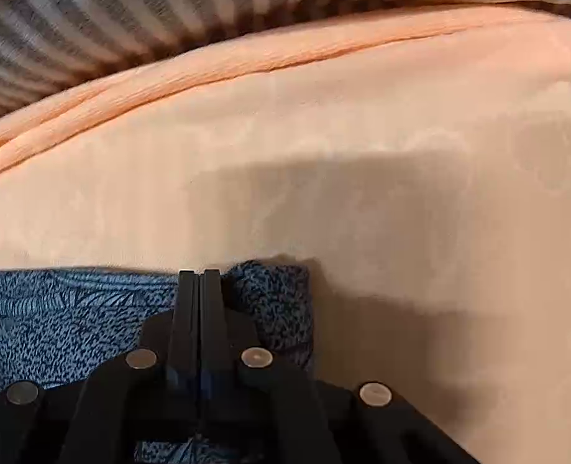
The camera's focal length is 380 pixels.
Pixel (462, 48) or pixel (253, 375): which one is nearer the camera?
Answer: Pixel (253, 375).
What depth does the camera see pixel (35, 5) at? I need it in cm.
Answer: Roughly 9.0 centimetres.
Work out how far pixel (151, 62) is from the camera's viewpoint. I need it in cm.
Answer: Roughly 14.6 centimetres.
